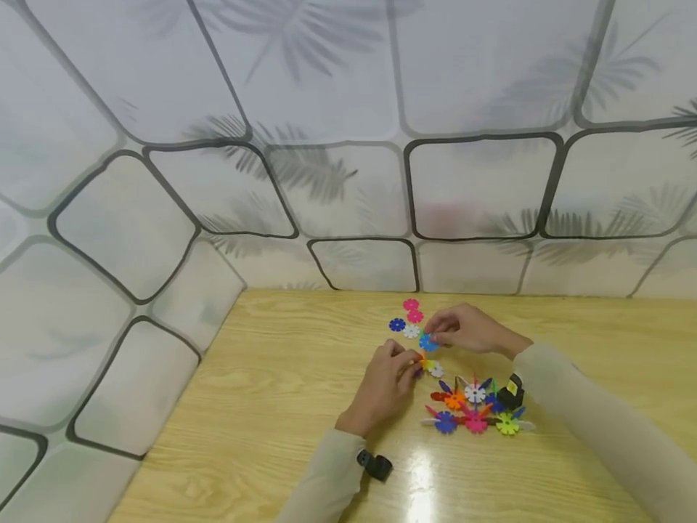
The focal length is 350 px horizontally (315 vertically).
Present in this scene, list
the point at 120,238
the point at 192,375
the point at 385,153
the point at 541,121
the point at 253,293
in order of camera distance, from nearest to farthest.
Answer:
the point at 541,121
the point at 385,153
the point at 120,238
the point at 192,375
the point at 253,293

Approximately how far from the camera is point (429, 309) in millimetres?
677

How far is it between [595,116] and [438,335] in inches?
15.36

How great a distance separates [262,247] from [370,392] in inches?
14.02

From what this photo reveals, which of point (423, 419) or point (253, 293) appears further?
point (253, 293)

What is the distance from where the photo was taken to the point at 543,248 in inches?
21.09

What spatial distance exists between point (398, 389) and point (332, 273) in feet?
0.921

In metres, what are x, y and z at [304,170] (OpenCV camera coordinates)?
(-0.061, -0.142, 0.501)

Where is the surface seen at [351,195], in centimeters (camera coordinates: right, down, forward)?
(0.5, -10.9, 52.3)

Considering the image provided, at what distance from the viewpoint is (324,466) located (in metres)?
0.441

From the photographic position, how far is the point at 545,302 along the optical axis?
0.643 m

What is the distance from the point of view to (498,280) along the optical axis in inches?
24.41

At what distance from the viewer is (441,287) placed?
66.8cm

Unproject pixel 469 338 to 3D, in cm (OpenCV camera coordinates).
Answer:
(18.0, 12.7, 50.0)

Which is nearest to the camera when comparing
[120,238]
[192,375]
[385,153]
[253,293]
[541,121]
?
[541,121]

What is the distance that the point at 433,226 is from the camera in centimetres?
54.4

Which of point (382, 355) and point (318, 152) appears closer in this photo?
point (318, 152)

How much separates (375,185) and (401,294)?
301mm

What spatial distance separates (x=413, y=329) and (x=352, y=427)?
23.4 centimetres

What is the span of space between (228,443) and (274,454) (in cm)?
8.0

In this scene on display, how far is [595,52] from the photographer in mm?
310

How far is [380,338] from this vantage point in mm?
654

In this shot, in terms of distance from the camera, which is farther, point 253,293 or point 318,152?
point 253,293
